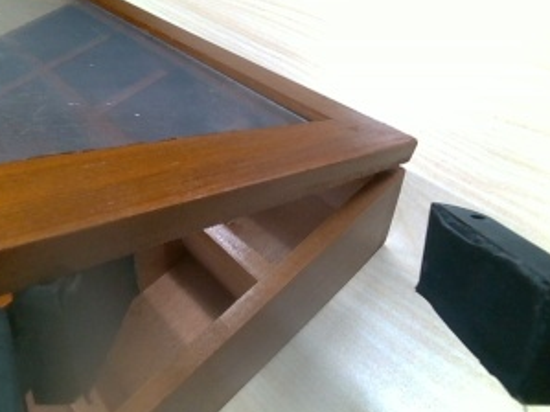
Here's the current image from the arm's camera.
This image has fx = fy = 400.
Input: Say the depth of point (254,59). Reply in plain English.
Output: The depth of point (254,59) is 0.30 metres.
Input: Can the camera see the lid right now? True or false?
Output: true
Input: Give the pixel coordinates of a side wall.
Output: (297,265)
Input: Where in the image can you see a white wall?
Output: This photo doesn't show any white wall.
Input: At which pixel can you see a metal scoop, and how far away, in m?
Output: I can't answer that: there isn't a metal scoop in the photo.
